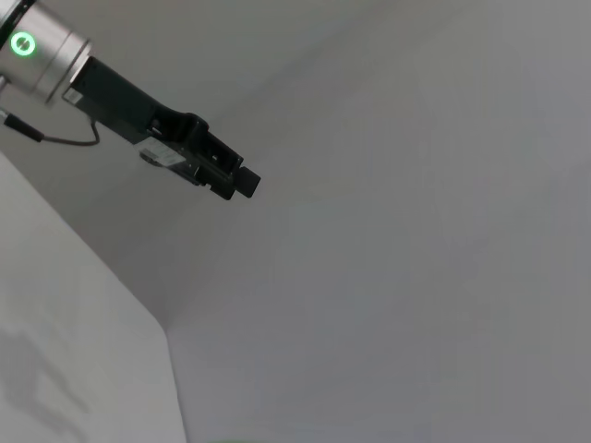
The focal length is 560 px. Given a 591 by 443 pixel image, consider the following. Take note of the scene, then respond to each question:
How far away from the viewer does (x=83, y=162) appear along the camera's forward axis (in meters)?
1.218

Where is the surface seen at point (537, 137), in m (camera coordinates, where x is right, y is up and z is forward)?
(0.315, 0.115, 0.753)

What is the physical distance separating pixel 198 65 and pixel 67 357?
3.021 ft

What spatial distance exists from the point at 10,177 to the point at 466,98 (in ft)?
2.197

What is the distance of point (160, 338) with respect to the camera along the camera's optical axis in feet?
2.619

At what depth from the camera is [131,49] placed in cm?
125.3

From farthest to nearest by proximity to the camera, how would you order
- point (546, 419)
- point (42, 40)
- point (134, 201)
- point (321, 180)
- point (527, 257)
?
point (134, 201) → point (321, 180) → point (527, 257) → point (546, 419) → point (42, 40)

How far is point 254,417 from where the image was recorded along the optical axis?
0.654 m

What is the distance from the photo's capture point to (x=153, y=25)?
124.4 cm

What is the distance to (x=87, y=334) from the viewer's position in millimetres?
606

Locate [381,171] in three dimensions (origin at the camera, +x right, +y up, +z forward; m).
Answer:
(0.123, 0.079, 0.856)

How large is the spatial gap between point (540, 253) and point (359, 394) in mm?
253

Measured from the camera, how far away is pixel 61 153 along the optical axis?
1.191 meters

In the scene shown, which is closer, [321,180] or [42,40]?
[42,40]

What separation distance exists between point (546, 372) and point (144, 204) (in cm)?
87.7

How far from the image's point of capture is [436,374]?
1.879ft

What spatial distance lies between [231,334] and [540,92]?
56.3 centimetres

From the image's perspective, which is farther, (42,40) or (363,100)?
(363,100)

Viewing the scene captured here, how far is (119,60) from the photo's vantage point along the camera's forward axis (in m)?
1.256

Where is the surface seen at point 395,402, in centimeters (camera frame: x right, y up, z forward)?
(9.6, -18.4, 57.5)

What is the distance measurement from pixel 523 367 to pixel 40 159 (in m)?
1.034

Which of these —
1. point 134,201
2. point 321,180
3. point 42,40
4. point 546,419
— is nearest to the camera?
point 42,40

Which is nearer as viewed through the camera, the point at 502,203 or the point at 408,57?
the point at 502,203
